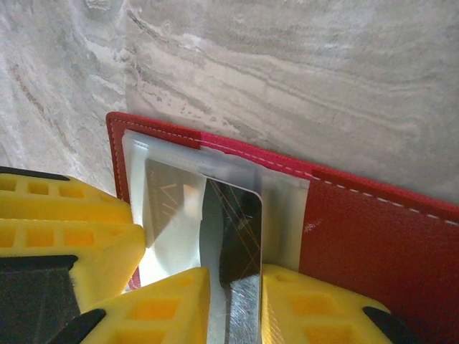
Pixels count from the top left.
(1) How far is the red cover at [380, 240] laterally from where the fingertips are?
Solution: 34 mm to the right
